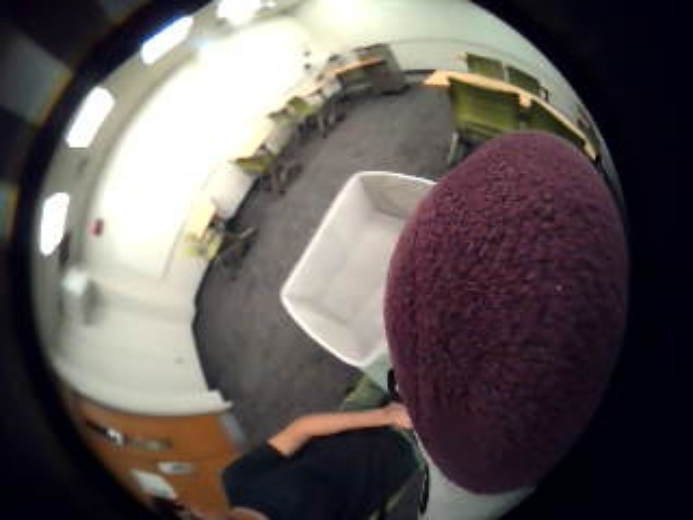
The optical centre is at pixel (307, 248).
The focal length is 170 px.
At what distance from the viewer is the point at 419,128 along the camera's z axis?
1.435 metres

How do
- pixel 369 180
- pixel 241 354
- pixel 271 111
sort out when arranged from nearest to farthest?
pixel 369 180, pixel 241 354, pixel 271 111

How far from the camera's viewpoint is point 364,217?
17.23 inches

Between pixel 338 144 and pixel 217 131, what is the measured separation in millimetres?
1915

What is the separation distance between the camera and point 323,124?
8.052 ft

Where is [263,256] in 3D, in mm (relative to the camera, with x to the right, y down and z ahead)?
(-541, 94, 1991)

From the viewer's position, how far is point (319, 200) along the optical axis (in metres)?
1.820

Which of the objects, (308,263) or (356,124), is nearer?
(308,263)

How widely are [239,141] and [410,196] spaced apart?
2.969 meters

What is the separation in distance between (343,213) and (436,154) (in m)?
1.620

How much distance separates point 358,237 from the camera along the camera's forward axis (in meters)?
0.449

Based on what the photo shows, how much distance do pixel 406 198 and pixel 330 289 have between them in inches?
11.83

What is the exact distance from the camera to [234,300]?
2.018 m

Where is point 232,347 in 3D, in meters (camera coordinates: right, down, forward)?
(-0.910, 1.202, 1.740)

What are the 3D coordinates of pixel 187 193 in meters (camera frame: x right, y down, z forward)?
(-1.891, -0.865, 2.198)

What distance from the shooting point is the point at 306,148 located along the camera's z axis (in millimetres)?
2478

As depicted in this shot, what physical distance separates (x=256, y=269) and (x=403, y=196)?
1870mm

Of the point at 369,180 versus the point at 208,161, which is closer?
the point at 369,180

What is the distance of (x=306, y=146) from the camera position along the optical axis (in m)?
2.510

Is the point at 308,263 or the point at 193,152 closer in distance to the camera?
the point at 308,263

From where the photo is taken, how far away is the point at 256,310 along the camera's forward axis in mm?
1742

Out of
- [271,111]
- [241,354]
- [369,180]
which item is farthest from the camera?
[271,111]

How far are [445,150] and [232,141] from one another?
2914mm
